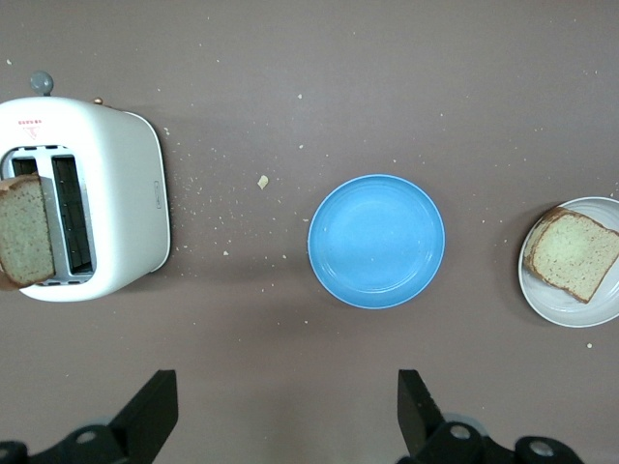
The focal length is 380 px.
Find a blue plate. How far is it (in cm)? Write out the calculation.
Location: (377, 231)
Endpoints: (308, 242), (444, 242)
Size in pixels = 444 − 308 = 136 px
Real size ≈ 19.9 cm
Distance from the camera = focal length × real size / size in pixels = 380 × 19.9 / 136 = 55.6 cm
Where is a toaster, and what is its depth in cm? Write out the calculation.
Location: (93, 154)
Endpoints: (74, 100), (95, 297)
Size in pixels = √((95 − 74)² + (297 − 100)²) = 198 px
Real size ≈ 21.1 cm
Distance from the camera = focal length × real size / size in pixels = 380 × 21.1 / 198 = 40.5 cm
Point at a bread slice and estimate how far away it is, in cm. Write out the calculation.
Location: (571, 250)
Endpoints: (552, 286), (589, 218)
Size in pixels = √((589 − 552)² + (286 − 218)²) = 77 px
Real size ≈ 10.7 cm
Distance from the camera = focal length × real size / size in pixels = 380 × 10.7 / 77 = 52.8 cm
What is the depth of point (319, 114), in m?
0.53
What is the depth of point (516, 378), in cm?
60.2
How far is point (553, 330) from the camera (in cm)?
58.8
